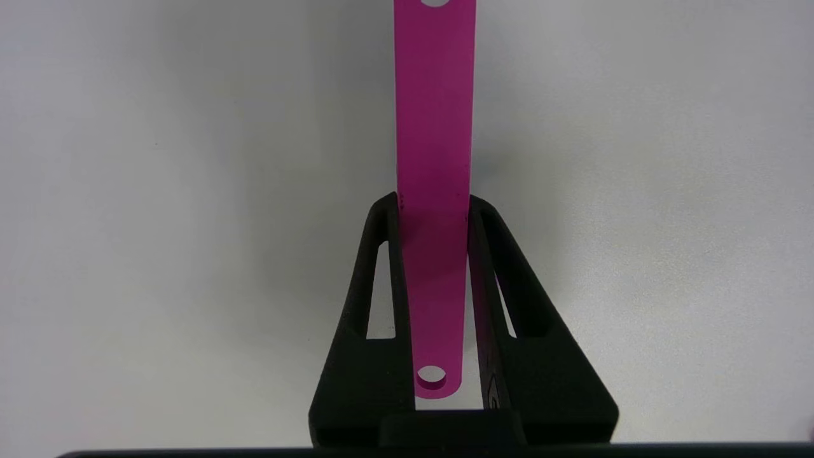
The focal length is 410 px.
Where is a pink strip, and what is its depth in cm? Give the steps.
Position in the image: (435, 126)
Endpoints: (398, 199), (469, 199)
Size in pixels = 469 - 398 = 71 px
True size ~ 1.9 cm
Depth = focal length * true size / size in pixels = 410 * 1.9 / 71 = 11.0 cm
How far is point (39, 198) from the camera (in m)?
0.153
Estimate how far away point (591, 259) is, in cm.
13.7
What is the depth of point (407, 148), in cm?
10.9
